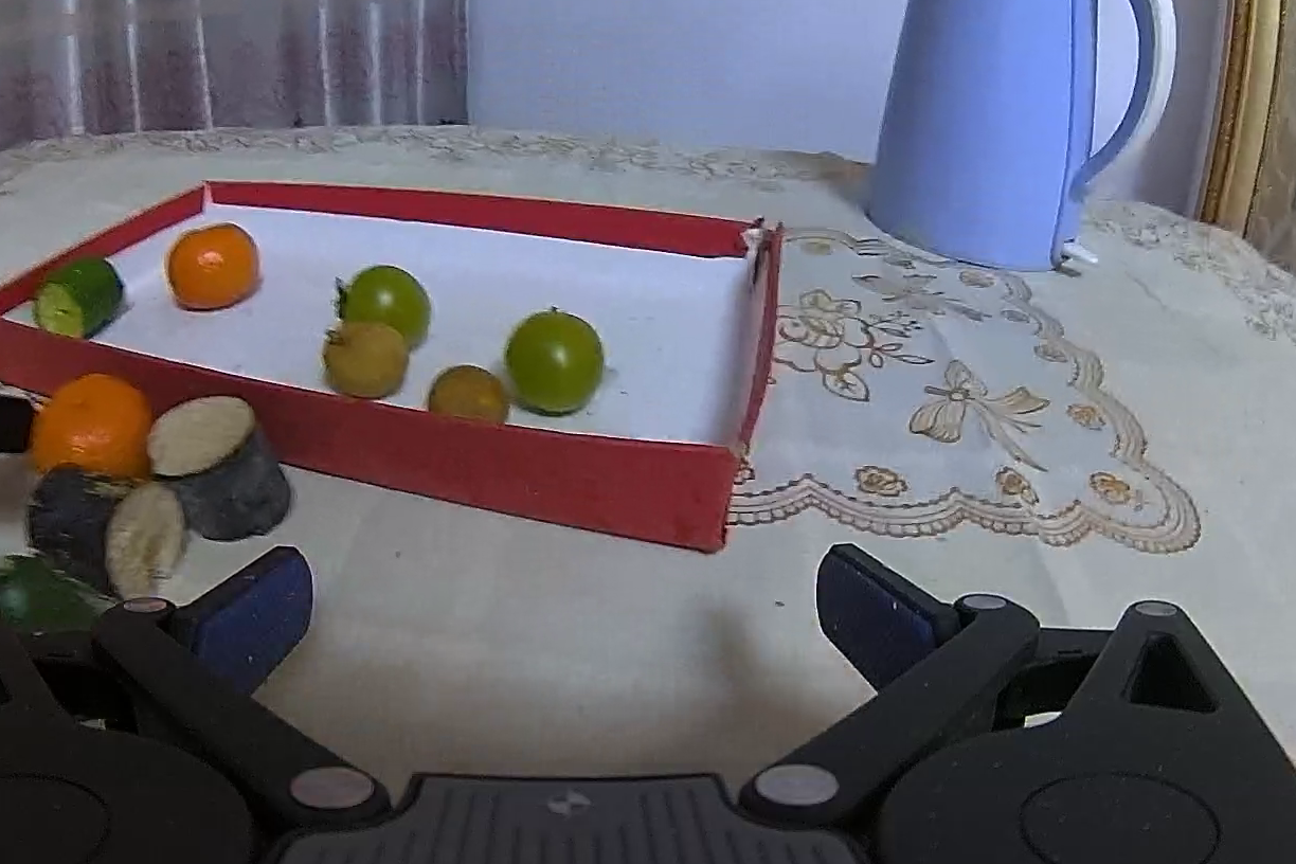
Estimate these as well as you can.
If a pointer landed on the green fruit located at column 552, row 355 when it was meant for the blue kettle located at column 982, row 174, which direction would correct it, left or right?

right

Considering only the blue kettle located at column 982, row 174 and the green fruit located at column 552, row 355, is the green fruit located at column 552, row 355 in the foreground or the background?

the foreground

Comparing closeness to the camera, which of these claims is accurate: the green fruit located at column 552, row 355 is nearer or the blue kettle located at column 982, row 174 is nearer?

the green fruit is nearer

If your eyes travel up the frame, which of the green fruit located at column 552, row 355 or the blue kettle located at column 982, row 174 is the final one they meet?

the blue kettle

